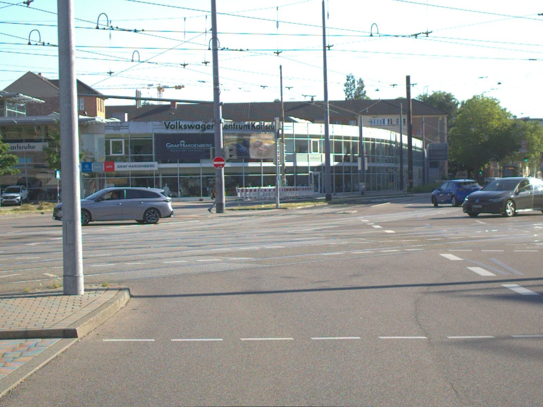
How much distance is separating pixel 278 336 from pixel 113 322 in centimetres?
205

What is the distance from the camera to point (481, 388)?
9.07 metres

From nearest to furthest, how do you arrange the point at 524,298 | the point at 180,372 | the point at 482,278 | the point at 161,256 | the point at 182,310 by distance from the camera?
the point at 180,372, the point at 182,310, the point at 524,298, the point at 482,278, the point at 161,256

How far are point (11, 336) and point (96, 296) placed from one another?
3.48 m

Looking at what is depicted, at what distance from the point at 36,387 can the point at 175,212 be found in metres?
36.4

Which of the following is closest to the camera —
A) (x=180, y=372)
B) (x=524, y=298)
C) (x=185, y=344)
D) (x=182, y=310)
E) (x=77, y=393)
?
(x=77, y=393)

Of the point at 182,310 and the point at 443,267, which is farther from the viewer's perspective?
the point at 443,267

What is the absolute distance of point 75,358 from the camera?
1031cm

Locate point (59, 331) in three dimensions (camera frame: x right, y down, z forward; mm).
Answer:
(-2077, 1241, 11355)

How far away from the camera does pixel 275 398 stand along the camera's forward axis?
338 inches

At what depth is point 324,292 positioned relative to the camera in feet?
54.9

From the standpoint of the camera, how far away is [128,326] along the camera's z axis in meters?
12.8

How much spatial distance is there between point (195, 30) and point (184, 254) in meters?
15.5

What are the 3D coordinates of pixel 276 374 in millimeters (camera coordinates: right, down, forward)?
(40, 1398, 9541)

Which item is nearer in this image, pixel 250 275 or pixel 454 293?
pixel 454 293

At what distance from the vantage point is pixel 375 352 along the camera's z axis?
11.0 m

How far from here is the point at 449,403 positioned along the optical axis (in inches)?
326

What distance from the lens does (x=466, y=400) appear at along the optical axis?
8.39 m

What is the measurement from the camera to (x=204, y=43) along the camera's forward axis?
31.4 metres

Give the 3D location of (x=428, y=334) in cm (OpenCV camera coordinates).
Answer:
(165, 137, 1226)

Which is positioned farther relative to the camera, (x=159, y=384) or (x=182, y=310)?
(x=182, y=310)

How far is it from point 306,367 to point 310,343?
148 centimetres

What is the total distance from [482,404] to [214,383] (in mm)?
2127
